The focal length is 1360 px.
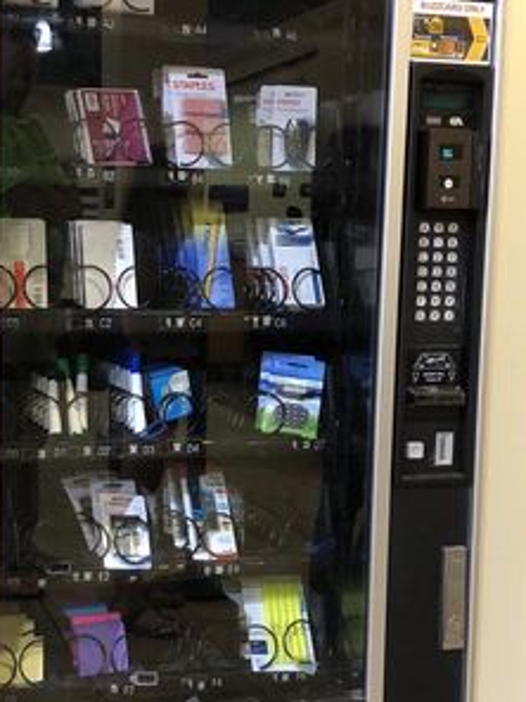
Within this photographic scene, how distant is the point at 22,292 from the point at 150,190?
0.95 ft

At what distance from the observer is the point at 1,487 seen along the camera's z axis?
6.69 feet

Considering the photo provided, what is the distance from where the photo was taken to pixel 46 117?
208 cm

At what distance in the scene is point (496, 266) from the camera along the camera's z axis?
2.24 meters

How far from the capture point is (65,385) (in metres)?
2.12

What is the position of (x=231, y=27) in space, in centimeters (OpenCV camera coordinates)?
(-5, -51, 221)

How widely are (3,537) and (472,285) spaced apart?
0.82 meters

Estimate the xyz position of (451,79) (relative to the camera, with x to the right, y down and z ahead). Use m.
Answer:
(0.28, -0.40, 2.12)

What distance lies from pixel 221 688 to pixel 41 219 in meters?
0.78

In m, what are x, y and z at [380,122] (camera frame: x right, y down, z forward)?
(0.17, -0.34, 2.11)

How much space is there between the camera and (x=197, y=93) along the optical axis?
85.4 inches

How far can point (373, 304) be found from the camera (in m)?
2.11

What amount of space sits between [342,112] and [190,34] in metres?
0.27

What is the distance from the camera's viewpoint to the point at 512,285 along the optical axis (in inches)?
88.9

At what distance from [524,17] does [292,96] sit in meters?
0.38

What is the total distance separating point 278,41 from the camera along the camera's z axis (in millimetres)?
2211

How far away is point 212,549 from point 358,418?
1.04 ft

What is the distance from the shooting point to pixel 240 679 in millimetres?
2142
